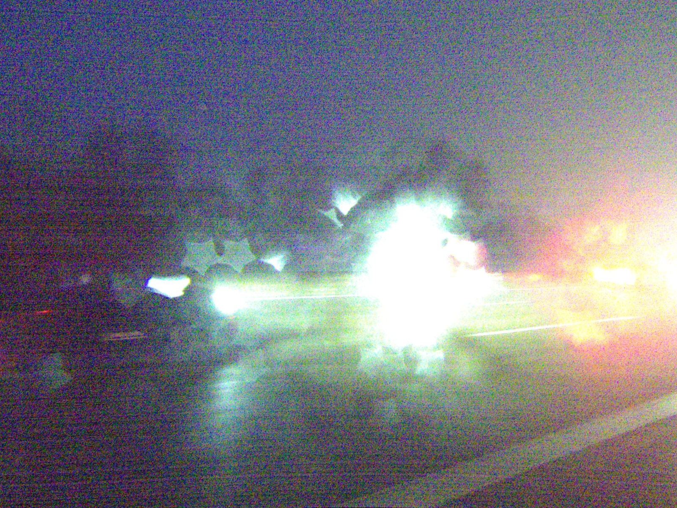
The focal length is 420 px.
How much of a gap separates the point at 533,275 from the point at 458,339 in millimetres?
17076

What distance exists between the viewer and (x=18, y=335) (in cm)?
540

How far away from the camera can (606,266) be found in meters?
19.9

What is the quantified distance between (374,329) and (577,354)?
142 inches

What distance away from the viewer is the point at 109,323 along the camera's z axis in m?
6.21

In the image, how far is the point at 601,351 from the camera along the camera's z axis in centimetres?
648

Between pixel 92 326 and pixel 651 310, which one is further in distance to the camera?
pixel 651 310

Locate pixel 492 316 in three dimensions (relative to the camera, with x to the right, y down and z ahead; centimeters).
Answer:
(381, 149, 1006)

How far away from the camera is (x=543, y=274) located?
22801mm

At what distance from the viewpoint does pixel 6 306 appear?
521cm

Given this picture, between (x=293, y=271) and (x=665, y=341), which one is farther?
(x=293, y=271)

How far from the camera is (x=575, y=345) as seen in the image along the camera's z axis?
6.98 meters

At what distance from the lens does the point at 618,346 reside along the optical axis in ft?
22.1

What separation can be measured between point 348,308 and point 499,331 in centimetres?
417

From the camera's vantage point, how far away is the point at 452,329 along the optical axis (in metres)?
8.30

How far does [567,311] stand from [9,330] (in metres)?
11.7

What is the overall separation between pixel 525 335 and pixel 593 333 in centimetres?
167

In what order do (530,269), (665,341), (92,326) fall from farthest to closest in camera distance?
(530,269), (665,341), (92,326)

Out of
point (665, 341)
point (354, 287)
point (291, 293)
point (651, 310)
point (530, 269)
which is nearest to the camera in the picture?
point (665, 341)

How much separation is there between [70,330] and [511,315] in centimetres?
910

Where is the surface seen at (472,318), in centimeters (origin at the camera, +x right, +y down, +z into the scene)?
(325, 149, 986)

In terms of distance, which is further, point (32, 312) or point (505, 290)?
point (505, 290)

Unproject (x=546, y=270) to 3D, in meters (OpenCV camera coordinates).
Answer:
(11.86, 0.90, 23.01)
